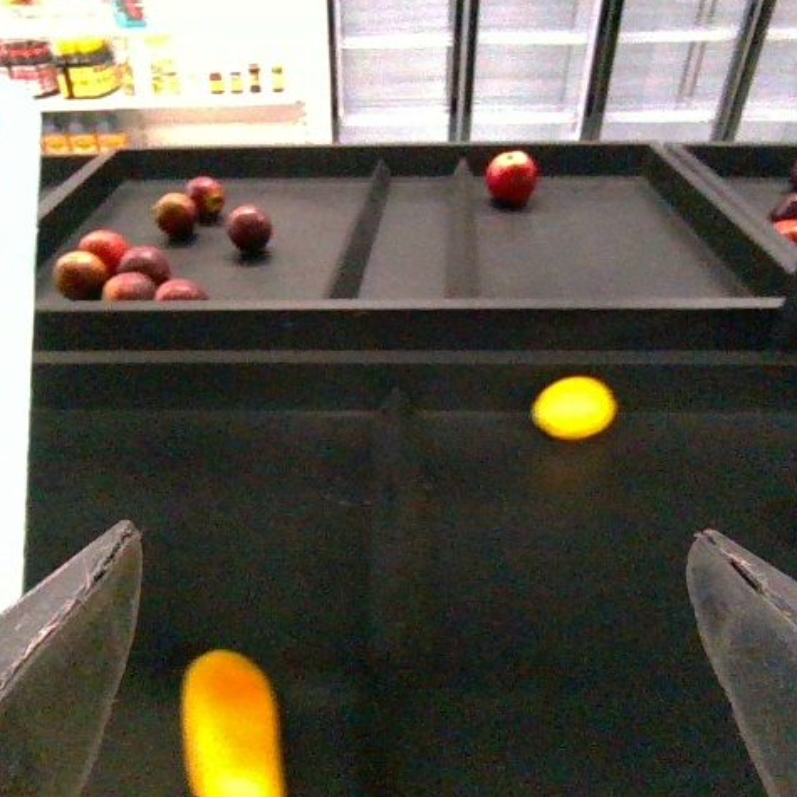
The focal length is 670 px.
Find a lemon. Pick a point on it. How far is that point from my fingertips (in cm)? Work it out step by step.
Where the fingertips would meet: at (412, 552), depth ≈ 10.0 cm
Lemon: at (573, 406), depth ≈ 69.4 cm
Forward = object depth - fingertip depth = 69.4 - 10.0 = 59.4 cm
Right of the fingertips ≈ 21.4 cm
Down from the fingertips ≈ -1.8 cm
Total distance = √(forward² + right² + down²) = √(59.4² + 21.4² + (-1.8)²) = 63.2 cm
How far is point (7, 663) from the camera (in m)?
0.07
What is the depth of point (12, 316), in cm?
23.1
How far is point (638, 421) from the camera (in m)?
0.73
